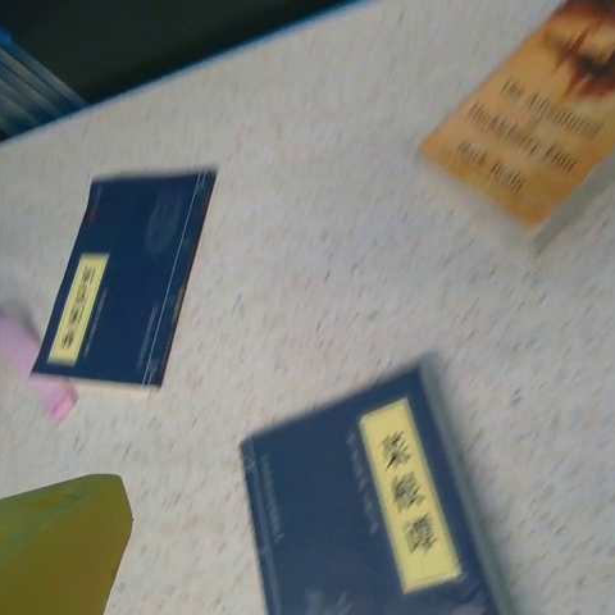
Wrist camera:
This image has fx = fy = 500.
Operator: If the photo were a map with north at the top, would the dark blue booklet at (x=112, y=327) be north of the book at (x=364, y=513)?
Robot: Yes.
Operator: Would a small move of the gripper to the camera's left take it farther from the dark blue booklet?
Robot: No.
Operator: If objects are stored in an array ordered by image column, with index 0 at the left, which gets index 0: the book or the dark blue booklet?
Robot: The dark blue booklet.
Operator: Viewing this photo on a small screen that starts at the top and scrolls down, which of the dark blue booklet or the book comes into view first?
Robot: The dark blue booklet.
